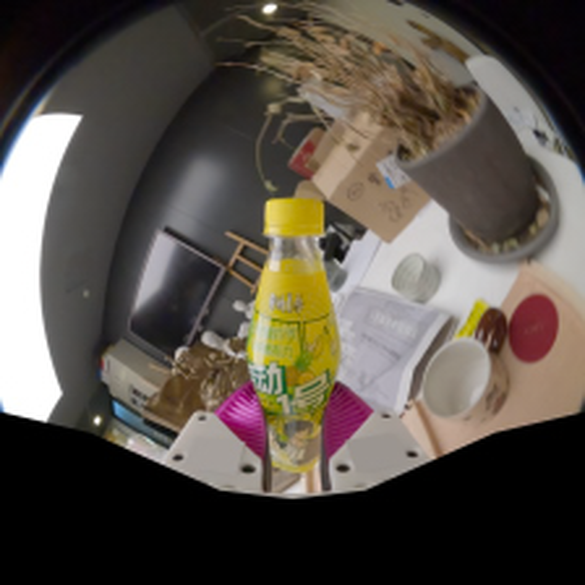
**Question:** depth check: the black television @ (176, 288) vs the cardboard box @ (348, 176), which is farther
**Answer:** the black television

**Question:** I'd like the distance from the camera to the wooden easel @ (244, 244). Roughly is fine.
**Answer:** around 2231 mm

